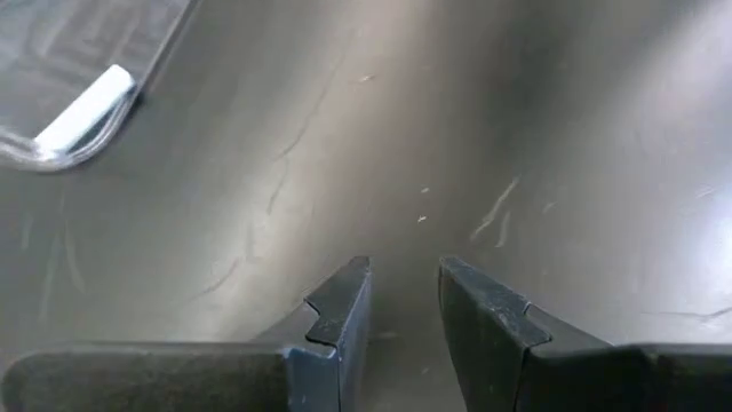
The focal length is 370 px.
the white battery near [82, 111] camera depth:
15.4 cm
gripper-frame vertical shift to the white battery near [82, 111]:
4.2 cm up
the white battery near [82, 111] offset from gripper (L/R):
13.1 cm to the left
